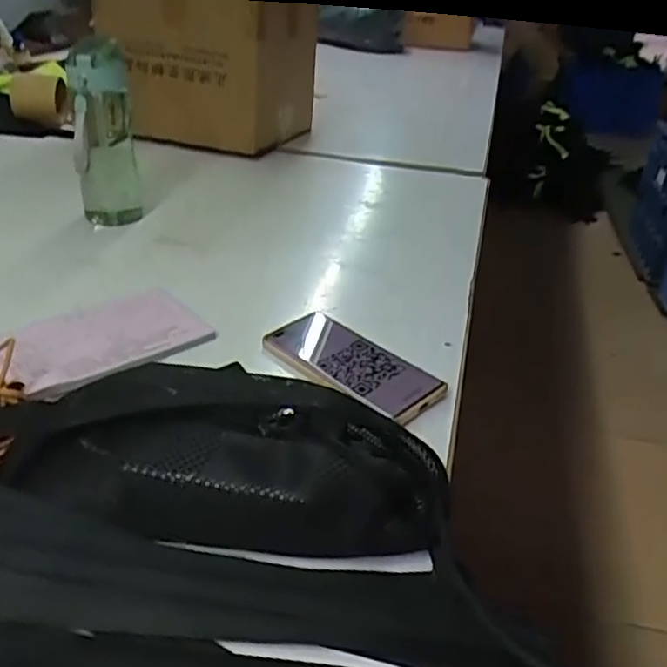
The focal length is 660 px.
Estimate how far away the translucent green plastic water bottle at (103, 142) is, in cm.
81.0
